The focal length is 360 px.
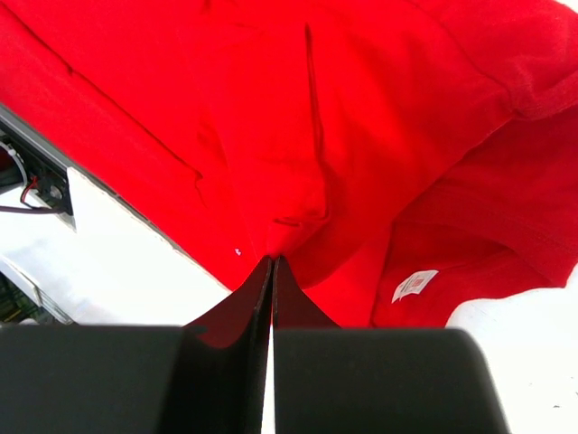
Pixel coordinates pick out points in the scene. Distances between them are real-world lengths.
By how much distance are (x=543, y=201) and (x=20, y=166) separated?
0.547 metres

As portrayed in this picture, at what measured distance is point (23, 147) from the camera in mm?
448

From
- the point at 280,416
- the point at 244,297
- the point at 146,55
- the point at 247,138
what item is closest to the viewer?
the point at 280,416

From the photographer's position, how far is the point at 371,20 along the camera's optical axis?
171mm

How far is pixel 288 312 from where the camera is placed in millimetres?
86

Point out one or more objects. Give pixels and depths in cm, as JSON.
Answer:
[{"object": "white label", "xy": [414, 285], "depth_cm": 23.8}]

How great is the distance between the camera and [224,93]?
0.204 metres

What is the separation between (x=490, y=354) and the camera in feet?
0.821

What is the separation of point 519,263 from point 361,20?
6.12 inches

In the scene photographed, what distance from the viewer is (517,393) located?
0.257 meters

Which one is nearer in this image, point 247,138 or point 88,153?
point 247,138

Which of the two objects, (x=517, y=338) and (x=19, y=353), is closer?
(x=19, y=353)

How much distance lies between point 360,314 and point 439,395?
0.259 meters

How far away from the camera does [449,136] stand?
0.582 feet

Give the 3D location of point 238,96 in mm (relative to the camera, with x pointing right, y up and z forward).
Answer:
(-29, 72, 201)

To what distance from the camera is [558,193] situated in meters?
0.170

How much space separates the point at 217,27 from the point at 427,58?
11.7cm

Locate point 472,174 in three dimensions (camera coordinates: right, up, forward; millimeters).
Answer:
(99, 26, 189)
